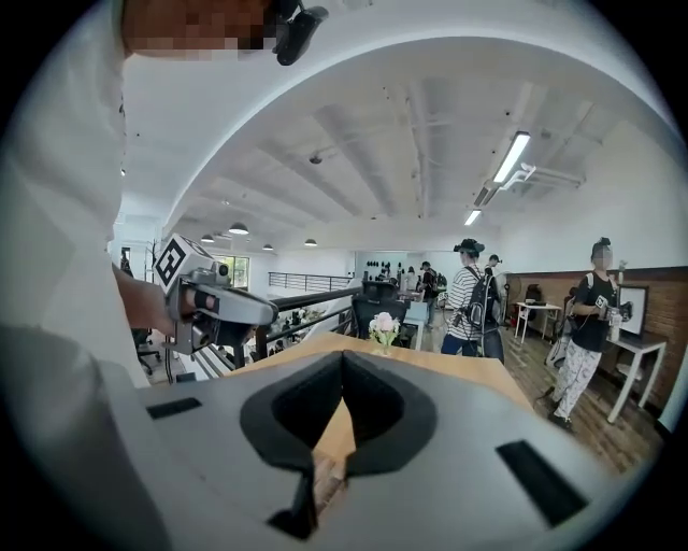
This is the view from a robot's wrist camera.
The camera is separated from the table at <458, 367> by 0.68 meters.
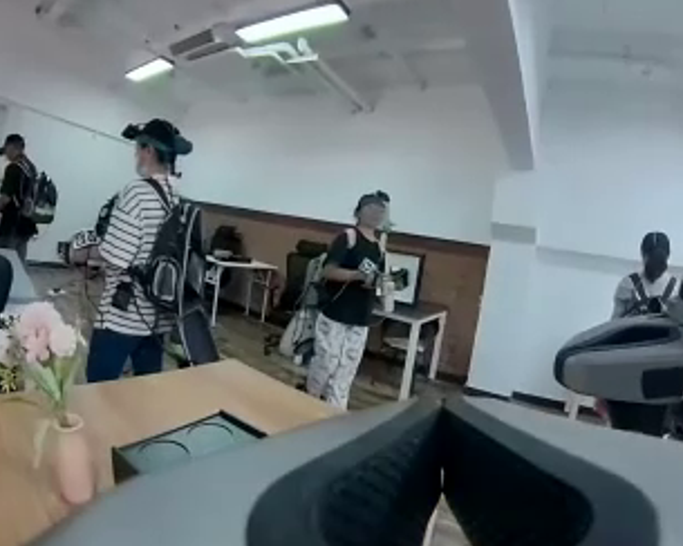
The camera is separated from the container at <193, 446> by 0.58 meters.
